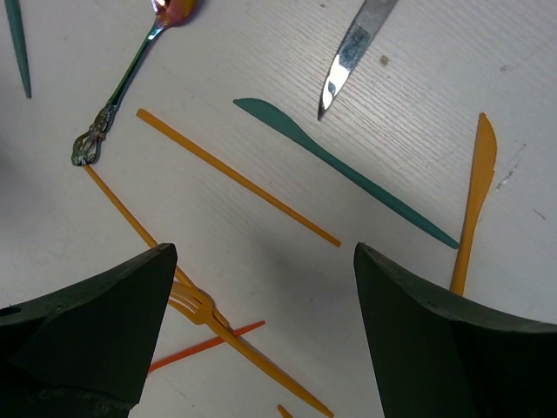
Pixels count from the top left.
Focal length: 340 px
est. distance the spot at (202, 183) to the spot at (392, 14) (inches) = 7.0
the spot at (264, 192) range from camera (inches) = 10.2
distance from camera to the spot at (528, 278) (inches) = 9.0
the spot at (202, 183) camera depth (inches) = 10.6
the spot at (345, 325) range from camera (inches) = 10.4
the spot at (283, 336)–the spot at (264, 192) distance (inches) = 4.7
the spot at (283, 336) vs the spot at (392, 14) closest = spot at (392, 14)
